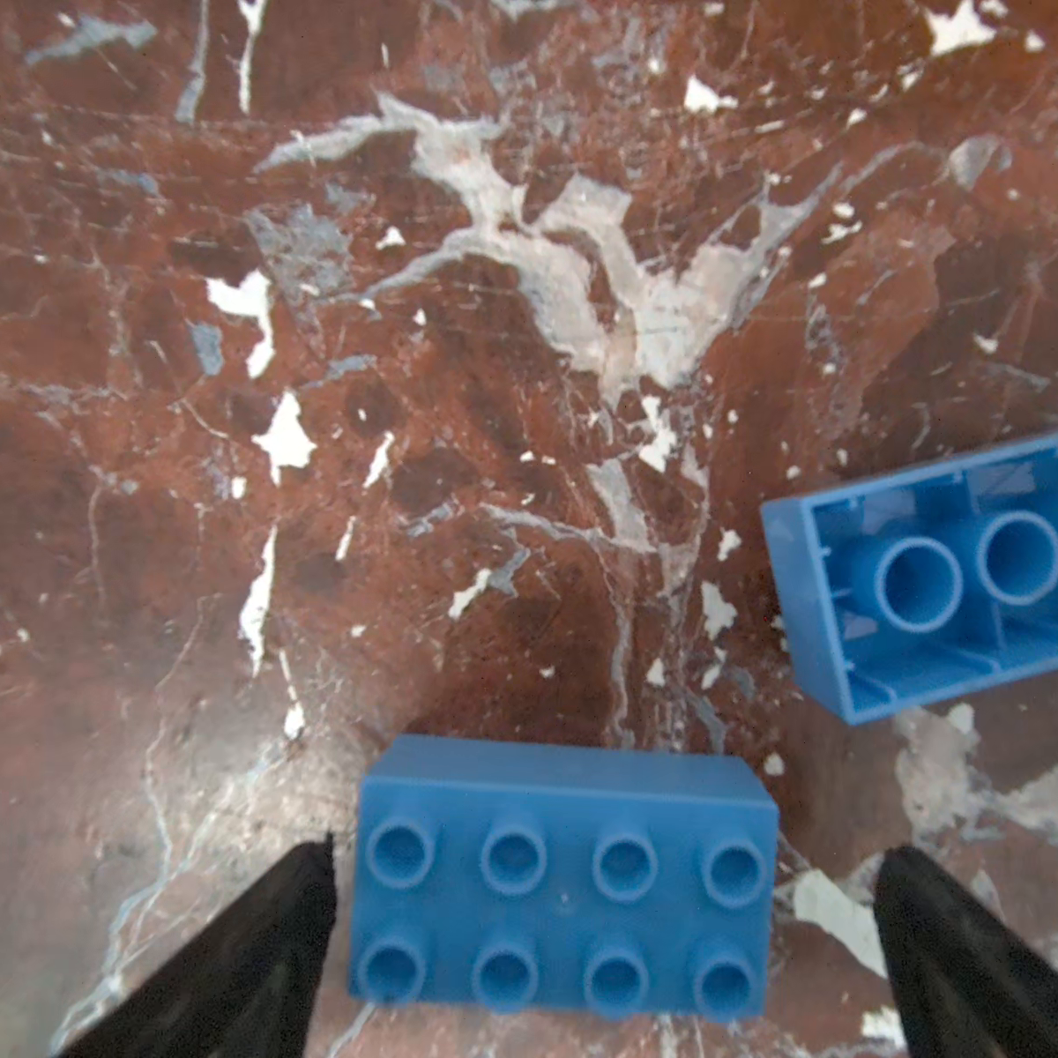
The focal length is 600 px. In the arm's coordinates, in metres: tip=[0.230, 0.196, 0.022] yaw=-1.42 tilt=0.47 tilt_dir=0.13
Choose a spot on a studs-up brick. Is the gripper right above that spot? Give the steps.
Studs-up brick: at (564, 880)
Going straight down, the gripper lands at: (589, 874)
Gap right in the image: about -0.004 m
Gap up in the image: about 0.002 m
Image right, in the arm's axes = (cos(yaw), sin(yaw)) = (cos(-1.42), sin(-1.42)) = (0.150, -0.989)
Image up, in the arm's axes = (-sin(yaw), cos(yaw)) = (0.989, 0.150)
Move = gap right * image right + gap up * image up = -0.004 * (0.150, -0.989) + 0.002 * (0.989, 0.150) = (0.001, 0.004) m
Target = tip + move = (0.230, 0.196) + (0.001, 0.004) = (0.231, 0.200) m
Distance to move = sqrt(0.001^2 + 0.004^2) = 0.004 m
Lined up (within 0.02 m)? 0.004 < 0.02, so yes
